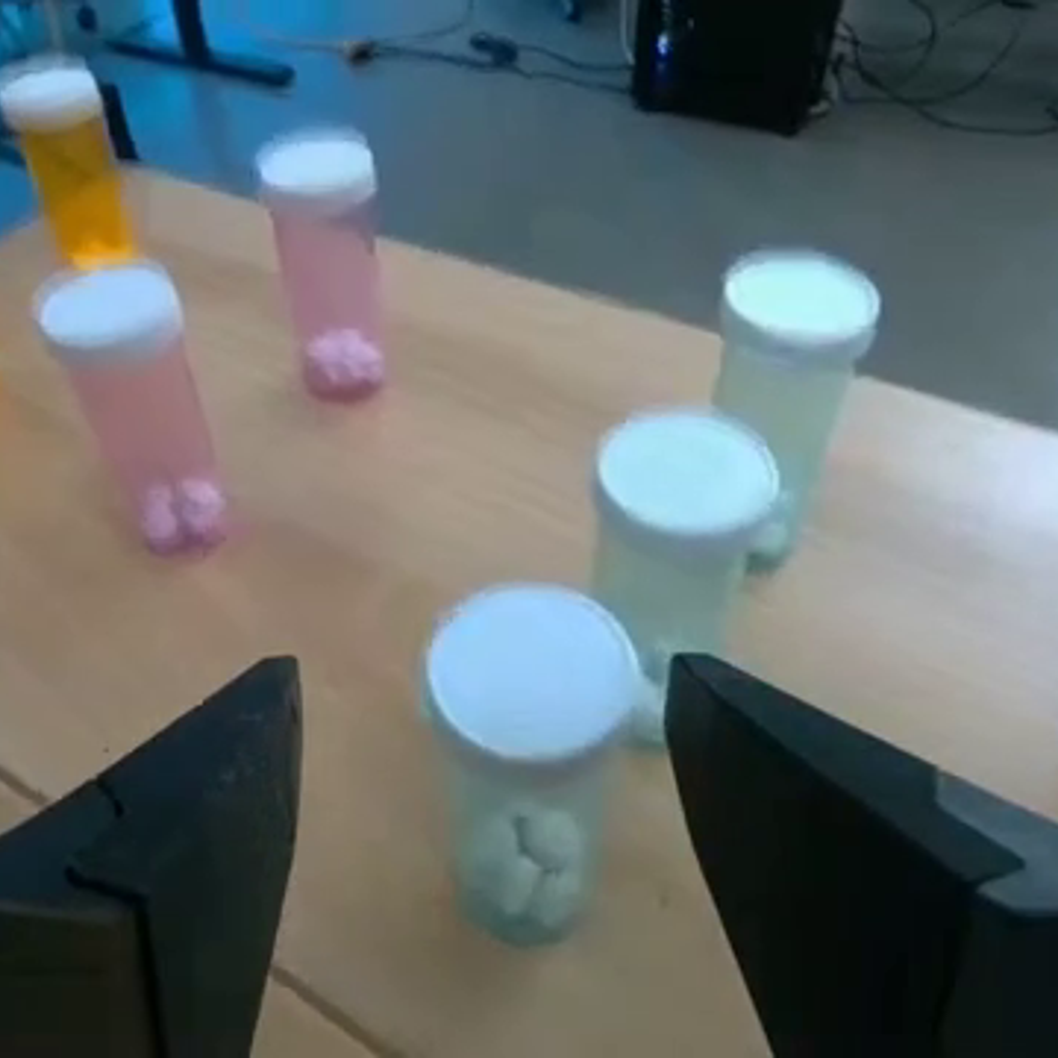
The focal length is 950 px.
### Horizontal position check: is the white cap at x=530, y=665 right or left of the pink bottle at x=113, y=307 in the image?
Right.

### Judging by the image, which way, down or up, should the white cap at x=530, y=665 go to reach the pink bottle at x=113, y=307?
Up.

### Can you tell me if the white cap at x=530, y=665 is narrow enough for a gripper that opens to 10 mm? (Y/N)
N.

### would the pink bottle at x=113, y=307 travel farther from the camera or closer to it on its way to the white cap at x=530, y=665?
Closer.

